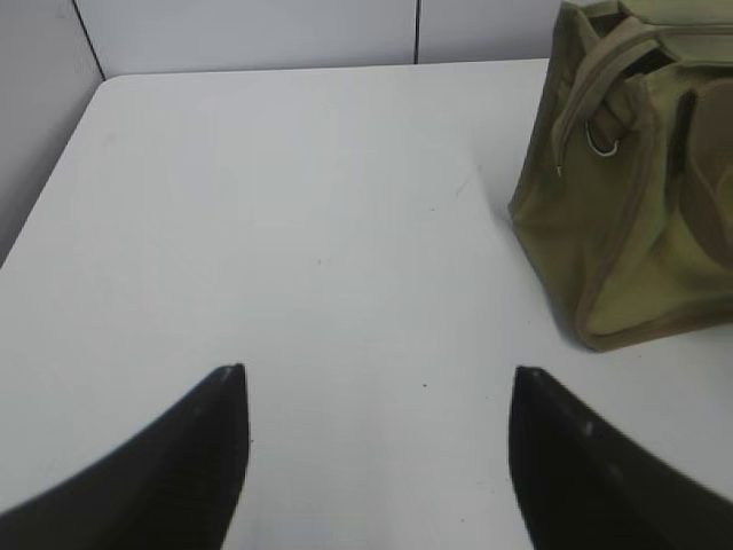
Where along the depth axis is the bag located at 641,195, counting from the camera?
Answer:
~32.9 centimeters.
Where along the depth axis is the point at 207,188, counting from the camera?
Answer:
~54.3 centimeters.
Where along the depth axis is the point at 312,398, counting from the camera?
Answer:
~39.1 centimeters.
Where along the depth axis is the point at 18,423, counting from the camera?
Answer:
~38.4 centimeters.
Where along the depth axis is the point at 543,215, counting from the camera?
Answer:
~45.5 centimeters.
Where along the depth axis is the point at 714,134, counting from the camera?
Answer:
~30.8 centimeters.
